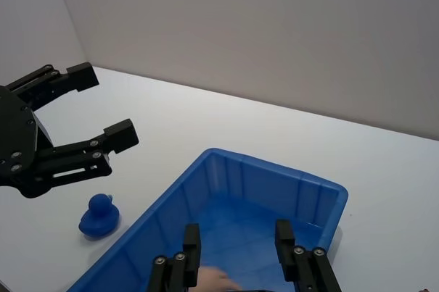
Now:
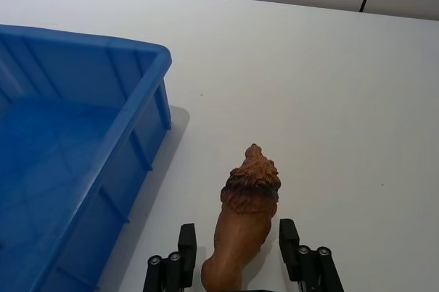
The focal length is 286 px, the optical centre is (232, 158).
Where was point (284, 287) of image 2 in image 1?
out of view
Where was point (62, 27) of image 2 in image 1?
[236, 136]
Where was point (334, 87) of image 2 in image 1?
out of view
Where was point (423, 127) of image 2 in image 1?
out of view
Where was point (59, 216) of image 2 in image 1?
out of view
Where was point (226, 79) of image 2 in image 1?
[370, 203]
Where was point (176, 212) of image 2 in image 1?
out of view
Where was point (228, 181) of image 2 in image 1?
out of view
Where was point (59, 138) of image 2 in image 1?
[244, 232]
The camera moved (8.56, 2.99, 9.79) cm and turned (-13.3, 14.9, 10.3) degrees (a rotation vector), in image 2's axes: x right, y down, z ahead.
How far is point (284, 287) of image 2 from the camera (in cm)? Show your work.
Same point in image 1: out of view, so can't triangulate
Depth ≈ 18.5 cm
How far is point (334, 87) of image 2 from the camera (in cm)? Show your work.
Same point in image 1: out of view, so can't triangulate
Depth ≈ 30.7 cm
